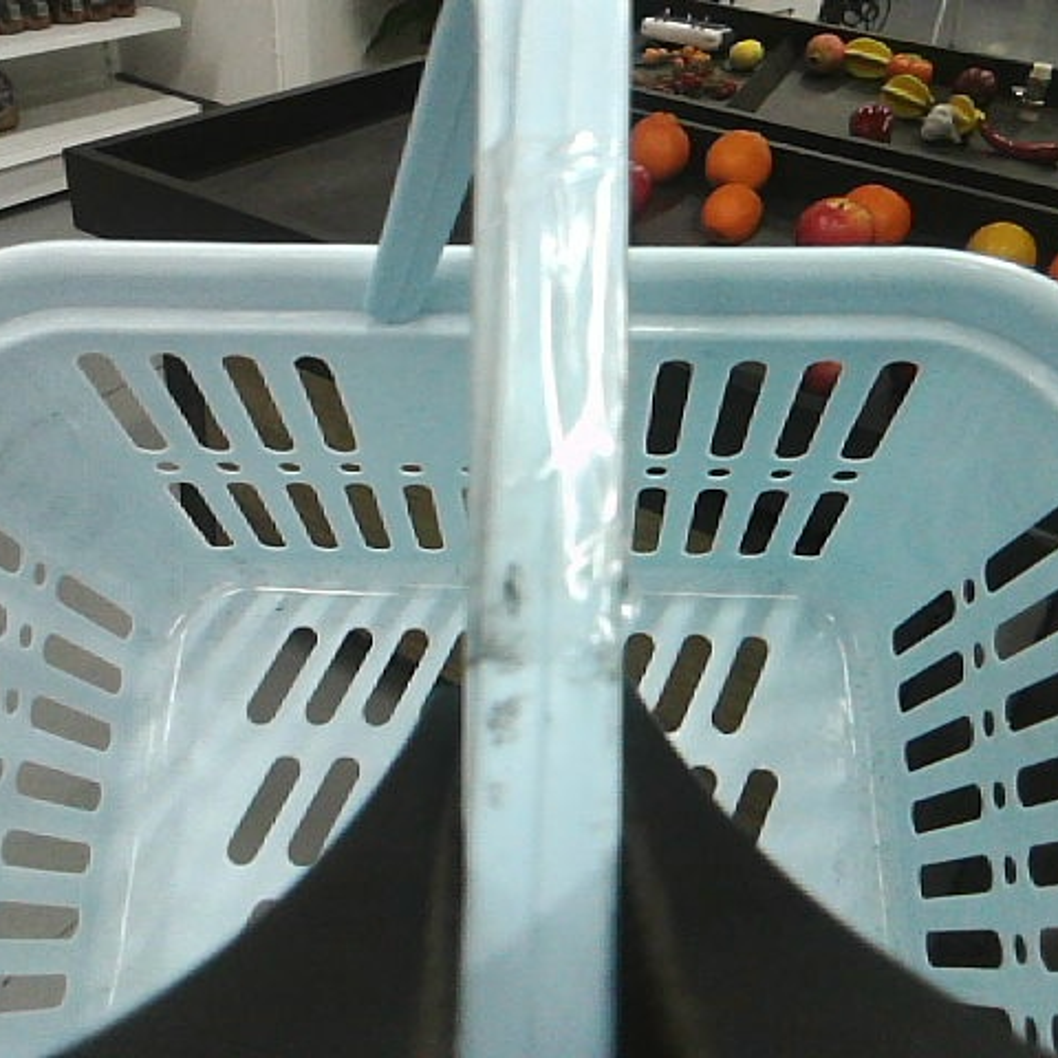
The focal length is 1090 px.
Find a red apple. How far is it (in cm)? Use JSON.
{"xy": [836, 221], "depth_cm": 132.1}
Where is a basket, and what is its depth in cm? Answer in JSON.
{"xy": [845, 276], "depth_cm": 22.4}
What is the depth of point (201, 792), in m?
0.323
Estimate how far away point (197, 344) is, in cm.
24.7
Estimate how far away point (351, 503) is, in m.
0.318
